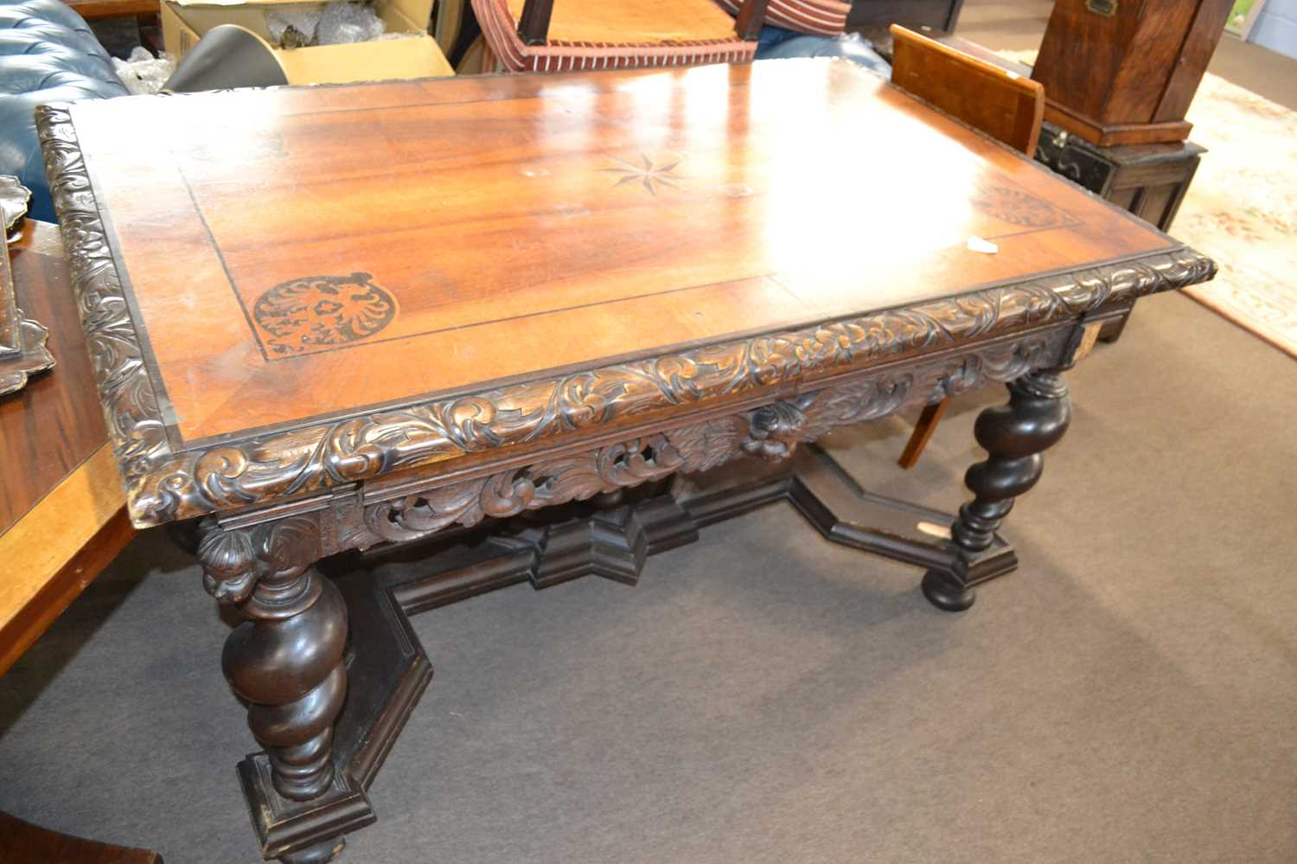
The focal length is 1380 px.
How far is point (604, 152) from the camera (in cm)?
228.9
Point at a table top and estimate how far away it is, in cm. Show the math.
Pixel: (523, 254)
Endpoints: (87, 293), (1192, 254)
Size in pixels = √((1192 - 87)² + (293 - 254)²) = 1106 px
True size ≈ 159.9 cm
Depth = focal length × true size / size in pixels = 1380 × 159.9 / 1106 = 199.5 cm
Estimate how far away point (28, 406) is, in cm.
184.8
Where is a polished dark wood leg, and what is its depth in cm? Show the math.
Pixel: (284, 654)
Endpoints: (258, 527), (323, 859)
Size in pixels = √((323 - 258)² + (859 - 527)²) = 338 px
True size ≈ 45.3 cm
Depth = focal length × true size / size in pixels = 1380 × 45.3 / 338 = 185.0 cm
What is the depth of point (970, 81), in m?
2.669
